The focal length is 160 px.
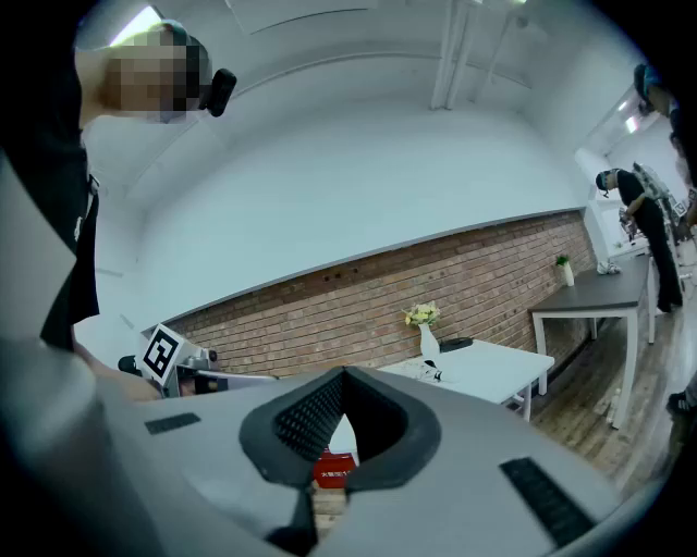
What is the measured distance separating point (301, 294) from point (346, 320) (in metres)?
0.33

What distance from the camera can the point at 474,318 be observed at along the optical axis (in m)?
0.89

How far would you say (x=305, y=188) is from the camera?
0.98 m

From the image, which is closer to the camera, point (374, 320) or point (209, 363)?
point (209, 363)

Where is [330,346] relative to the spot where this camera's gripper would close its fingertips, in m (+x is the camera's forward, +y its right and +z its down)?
(0.850, -0.106, 0.339)

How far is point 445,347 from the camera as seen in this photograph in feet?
2.64

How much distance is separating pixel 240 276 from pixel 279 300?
0.30 m

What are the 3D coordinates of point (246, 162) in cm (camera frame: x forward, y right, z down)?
(107.8, -86.7, -101.3)

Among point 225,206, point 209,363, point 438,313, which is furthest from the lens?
point 225,206

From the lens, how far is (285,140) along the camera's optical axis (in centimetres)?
107.3

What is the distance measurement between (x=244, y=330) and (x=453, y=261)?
149.3 cm

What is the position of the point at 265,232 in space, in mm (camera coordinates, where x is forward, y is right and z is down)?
(966, -539, -320)

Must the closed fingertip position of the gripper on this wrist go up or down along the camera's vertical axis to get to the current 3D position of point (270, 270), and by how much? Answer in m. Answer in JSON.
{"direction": "up", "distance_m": 0.123}

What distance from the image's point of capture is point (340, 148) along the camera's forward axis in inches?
40.00

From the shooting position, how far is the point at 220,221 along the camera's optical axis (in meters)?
1.02

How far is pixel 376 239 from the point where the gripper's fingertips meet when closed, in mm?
854

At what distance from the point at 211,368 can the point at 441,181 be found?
135.8 centimetres

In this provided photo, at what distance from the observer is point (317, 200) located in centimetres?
96.3

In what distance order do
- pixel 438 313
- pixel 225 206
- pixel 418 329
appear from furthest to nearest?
pixel 225 206, pixel 418 329, pixel 438 313

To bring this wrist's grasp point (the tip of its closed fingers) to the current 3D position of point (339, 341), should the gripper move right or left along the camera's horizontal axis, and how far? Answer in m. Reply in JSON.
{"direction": "left", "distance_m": 0.053}

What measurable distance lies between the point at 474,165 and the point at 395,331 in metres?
1.35

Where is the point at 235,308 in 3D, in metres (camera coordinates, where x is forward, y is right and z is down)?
(1.055, -0.827, 0.193)

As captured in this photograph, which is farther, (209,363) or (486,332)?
(486,332)

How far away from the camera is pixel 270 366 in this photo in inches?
37.94

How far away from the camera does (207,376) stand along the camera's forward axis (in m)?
0.14

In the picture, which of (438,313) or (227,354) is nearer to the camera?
(438,313)

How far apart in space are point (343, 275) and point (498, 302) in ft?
3.48
